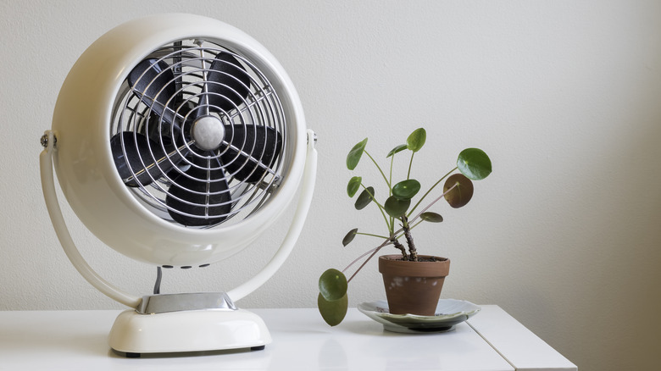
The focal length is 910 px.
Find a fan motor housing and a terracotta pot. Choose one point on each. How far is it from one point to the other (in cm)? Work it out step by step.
Fan motor housing: pixel (98, 162), depth ~ 81.4 cm
Terracotta pot: pixel (413, 284), depth ~ 97.0 cm
Gap in the image plane ~ 32.1 cm
Depth gap = 97.0 - 81.4 = 15.6 cm
Straight-line distance = sqrt(gap in the image plane**2 + depth gap**2) = sqrt(32.1**2 + 15.6**2) = 35.7 cm
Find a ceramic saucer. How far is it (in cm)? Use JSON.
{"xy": [421, 323], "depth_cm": 95.5}
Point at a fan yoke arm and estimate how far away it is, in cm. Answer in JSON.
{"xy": [136, 300], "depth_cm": 89.9}
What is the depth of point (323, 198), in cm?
116.1
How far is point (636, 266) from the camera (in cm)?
120.1
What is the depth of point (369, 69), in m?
1.164
